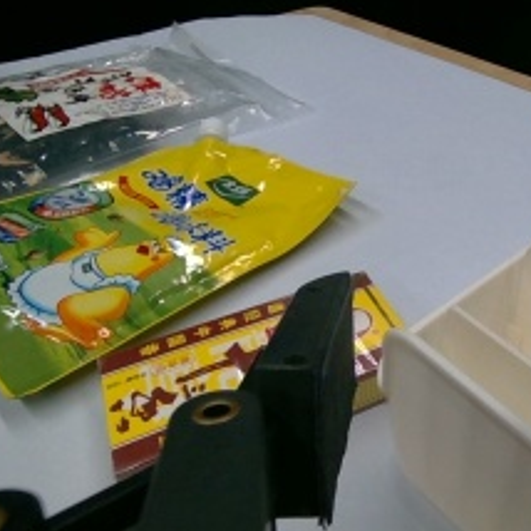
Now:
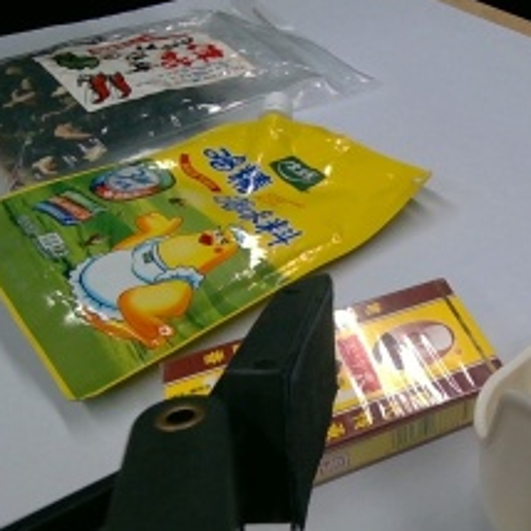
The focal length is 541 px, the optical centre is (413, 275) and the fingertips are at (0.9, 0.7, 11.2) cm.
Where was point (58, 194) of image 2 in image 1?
out of view
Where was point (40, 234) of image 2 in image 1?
out of view
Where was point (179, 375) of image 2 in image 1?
[117, 366]
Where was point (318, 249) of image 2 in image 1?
[252, 254]
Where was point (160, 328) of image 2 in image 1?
[98, 331]
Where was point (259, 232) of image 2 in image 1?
[194, 241]
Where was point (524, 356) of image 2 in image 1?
[425, 321]
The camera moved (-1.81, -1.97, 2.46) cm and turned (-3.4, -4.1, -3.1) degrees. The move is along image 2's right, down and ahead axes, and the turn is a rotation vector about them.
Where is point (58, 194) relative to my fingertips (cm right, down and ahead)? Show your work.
In image 1: out of view, so can't triangulate
Depth ≈ 28.0 cm
Right of the camera ≈ -18.6 cm
Down from the camera ≈ -4.2 cm
From the fingertips = (right, down, depth) - fingertips = (-18.6, -4.2, 28.0) - (0.9, 0.7, 11.2) = (-19.5, -4.9, 16.8) cm
If I closed now, would that point be between the fingertips? no
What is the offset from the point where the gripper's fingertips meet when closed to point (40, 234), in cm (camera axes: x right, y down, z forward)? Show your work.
In image 1: out of view, so can't triangulate
Depth ≈ 25.5 cm
Right of the camera = (x - centre x) × depth / focal length = (40 - 413) × 25.5 / 541 = -17.6 cm
Down from the camera = (y - centre y) × depth / focal length = (234 - 275) × 25.5 / 541 = -1.9 cm
From the fingertips = (right, down, depth) - fingertips = (-17.6, -1.9, 25.5) - (0.9, 0.7, 11.2) = (-18.5, -2.6, 14.3) cm
If I closed now, would that point be between the fingertips? no
